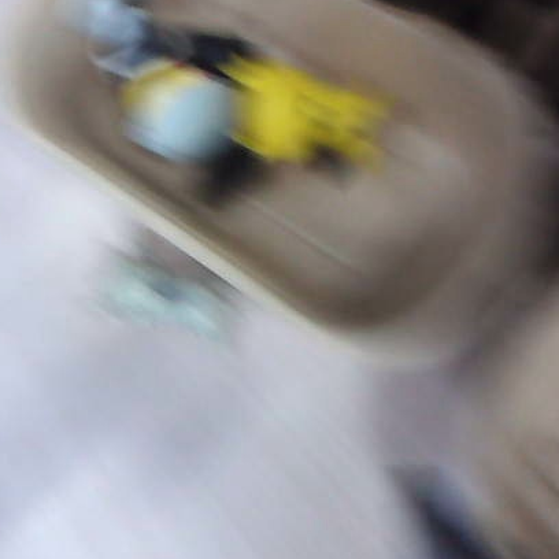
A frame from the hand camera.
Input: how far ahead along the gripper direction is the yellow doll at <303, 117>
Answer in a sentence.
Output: Depth-wise, along the approach, the yellow doll at <303, 117> lies in front of the fingers by 15.3 cm.
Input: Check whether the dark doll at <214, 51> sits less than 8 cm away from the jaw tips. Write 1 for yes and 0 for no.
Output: 0
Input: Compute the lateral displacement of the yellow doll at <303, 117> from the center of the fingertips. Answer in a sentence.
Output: To be in line with the yellow doll at <303, 117>, the fingertips should slide 2.6 cm to the right.
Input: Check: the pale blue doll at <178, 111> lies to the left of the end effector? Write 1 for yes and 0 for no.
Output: 1
